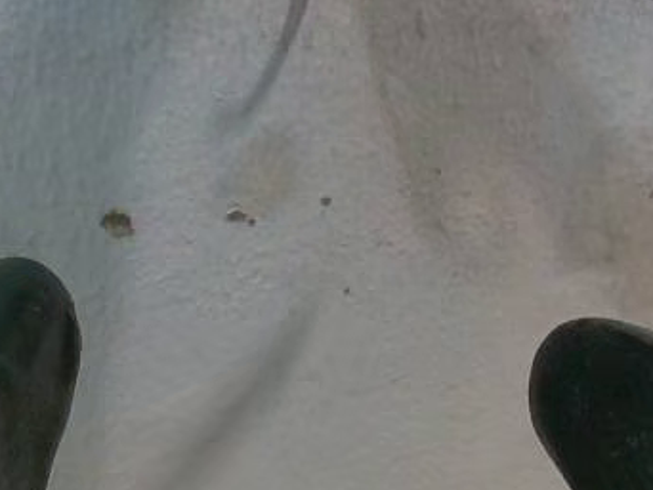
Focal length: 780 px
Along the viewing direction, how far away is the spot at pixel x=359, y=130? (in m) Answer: 0.22
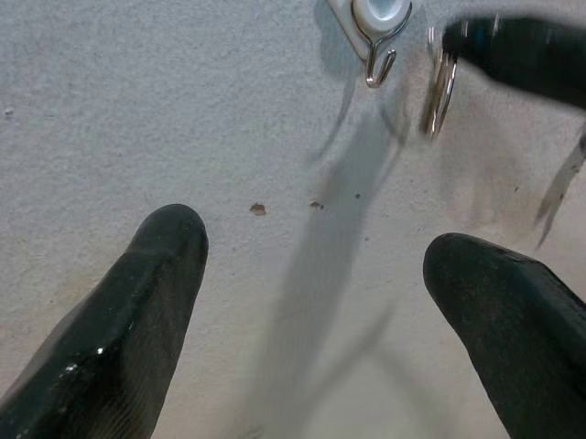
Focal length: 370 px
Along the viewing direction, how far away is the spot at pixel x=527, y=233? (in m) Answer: 0.31
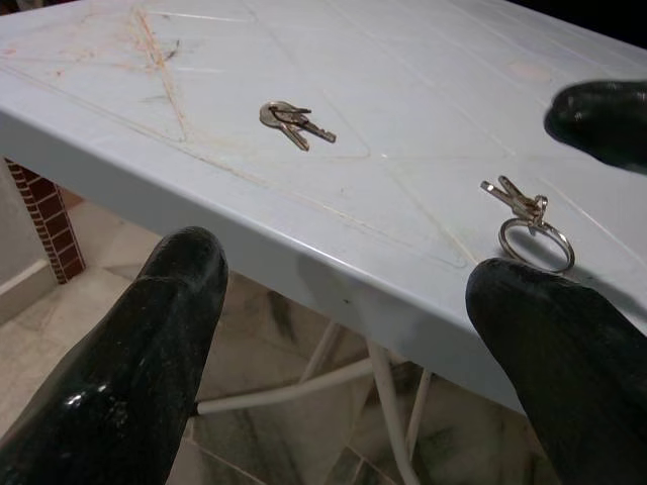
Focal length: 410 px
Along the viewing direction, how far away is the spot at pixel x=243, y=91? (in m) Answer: 0.29
